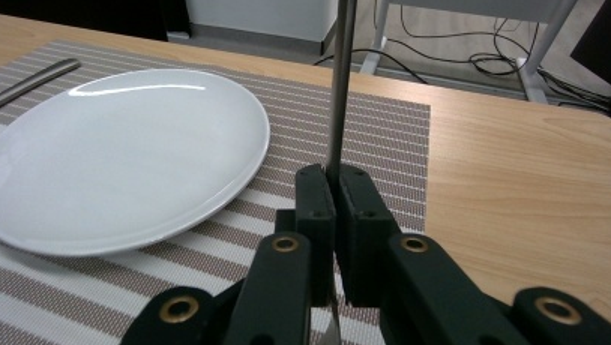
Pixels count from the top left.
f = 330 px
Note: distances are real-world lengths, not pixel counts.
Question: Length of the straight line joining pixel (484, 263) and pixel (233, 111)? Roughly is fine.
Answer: ~9 in

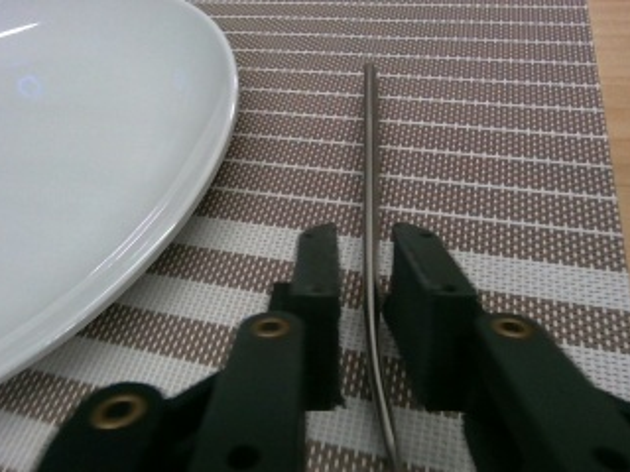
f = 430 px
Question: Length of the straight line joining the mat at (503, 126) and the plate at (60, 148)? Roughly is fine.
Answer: ~6 in

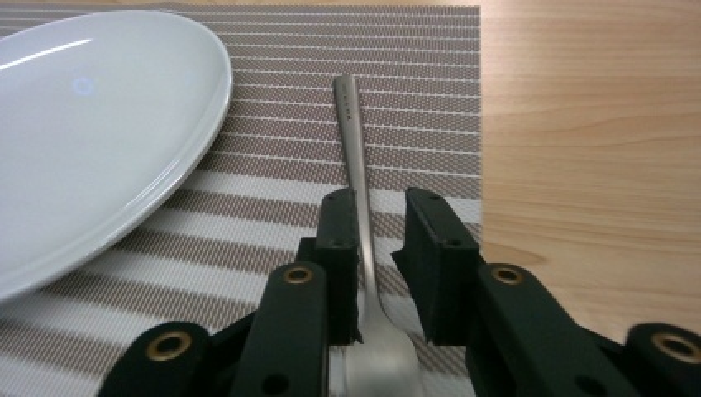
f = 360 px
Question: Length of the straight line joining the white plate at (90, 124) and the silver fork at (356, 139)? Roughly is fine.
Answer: ~6 in

